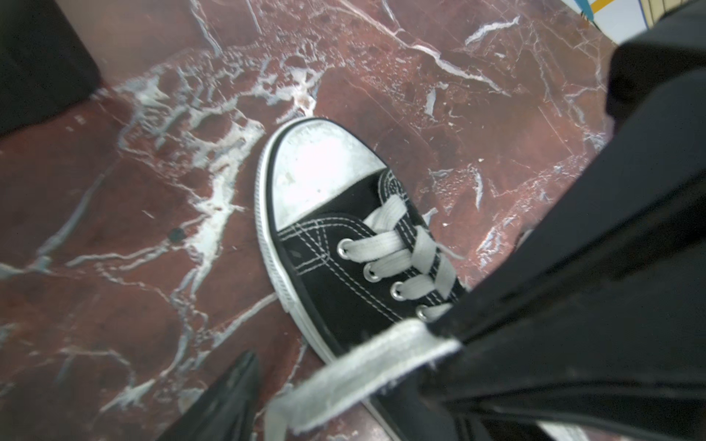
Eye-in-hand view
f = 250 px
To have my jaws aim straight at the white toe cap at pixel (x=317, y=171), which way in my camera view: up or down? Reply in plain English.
Up, in the image.
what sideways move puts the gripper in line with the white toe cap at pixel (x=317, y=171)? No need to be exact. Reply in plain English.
Maybe 18 millimeters left.
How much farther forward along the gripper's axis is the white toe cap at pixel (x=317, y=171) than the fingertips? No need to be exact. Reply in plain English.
Approx. 62 millimeters.
